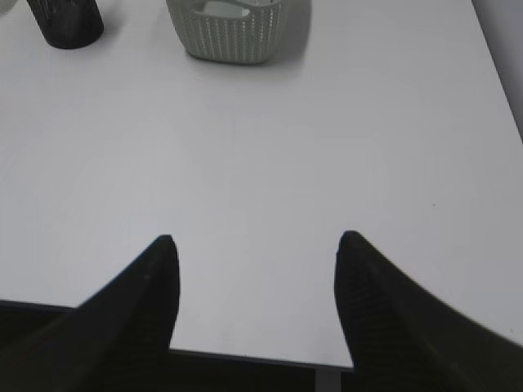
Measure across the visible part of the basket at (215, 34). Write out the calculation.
Real size ~ 12.8 cm
Opposite edges: (176, 32), (283, 32)
Size in the image = 283 - 176 = 107 px
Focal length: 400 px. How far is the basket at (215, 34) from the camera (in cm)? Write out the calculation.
Depth = focal length * real size / size in the image = 400 * 12.8 / 107 = 47.9 cm
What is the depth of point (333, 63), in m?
0.516
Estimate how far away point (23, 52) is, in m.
0.516
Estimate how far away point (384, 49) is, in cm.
53.2
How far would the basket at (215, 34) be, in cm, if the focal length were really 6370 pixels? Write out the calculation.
Depth = focal length * real size / size in the image = 6370 * 12.8 / 107 = 762.0 cm
